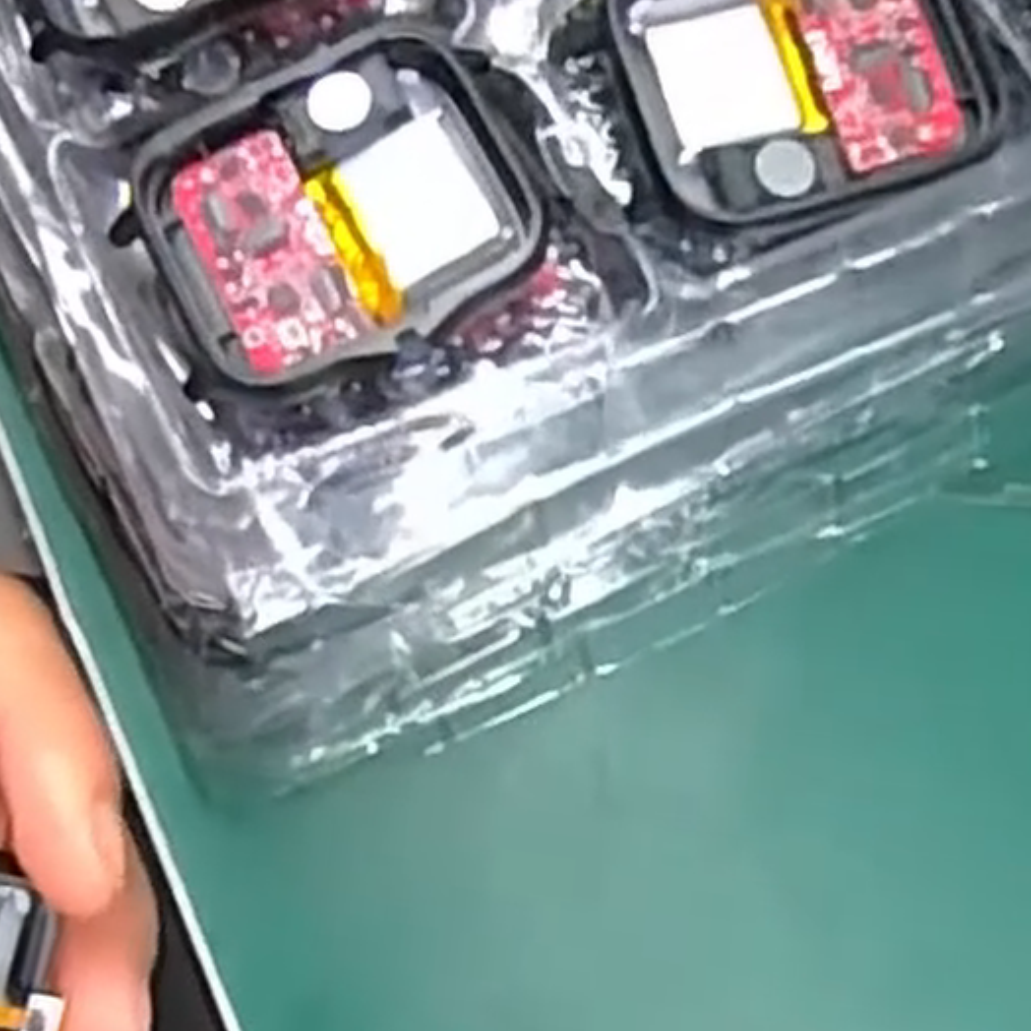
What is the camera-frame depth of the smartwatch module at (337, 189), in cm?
18.6
